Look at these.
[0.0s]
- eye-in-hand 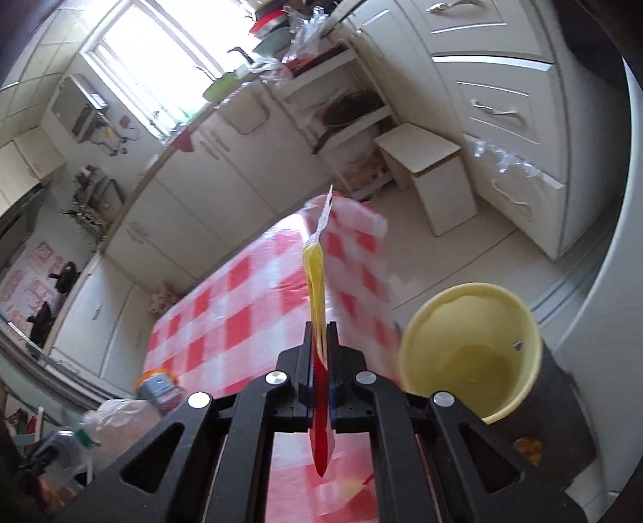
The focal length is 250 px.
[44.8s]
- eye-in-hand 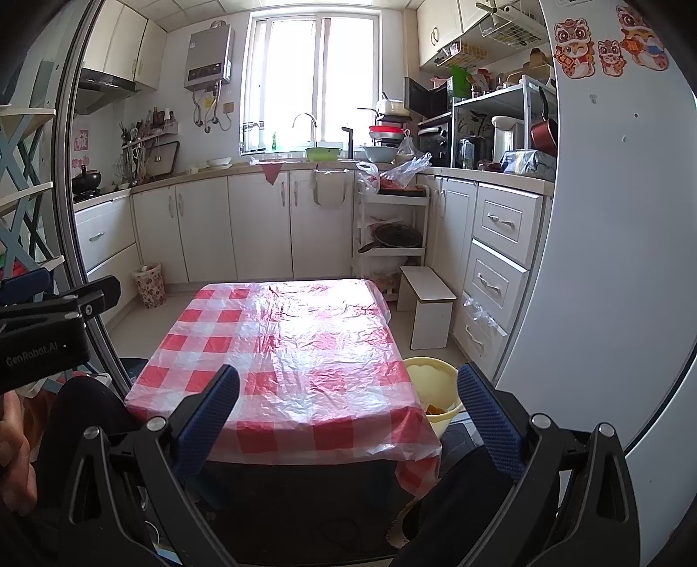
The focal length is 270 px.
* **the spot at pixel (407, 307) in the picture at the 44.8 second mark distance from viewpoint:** 1427 millimeters
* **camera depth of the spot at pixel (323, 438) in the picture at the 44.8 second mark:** 333 millimeters
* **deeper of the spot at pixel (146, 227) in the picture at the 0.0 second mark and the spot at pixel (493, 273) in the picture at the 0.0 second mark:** The spot at pixel (146, 227) in the picture at the 0.0 second mark
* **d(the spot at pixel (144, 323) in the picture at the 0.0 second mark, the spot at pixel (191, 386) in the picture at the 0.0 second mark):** 1403 millimeters
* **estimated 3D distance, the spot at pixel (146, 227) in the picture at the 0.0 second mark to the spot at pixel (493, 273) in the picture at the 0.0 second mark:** 1657 millimeters
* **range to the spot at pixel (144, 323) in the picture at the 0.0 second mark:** 1298 millimeters
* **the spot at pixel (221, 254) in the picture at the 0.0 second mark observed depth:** 1424 millimeters
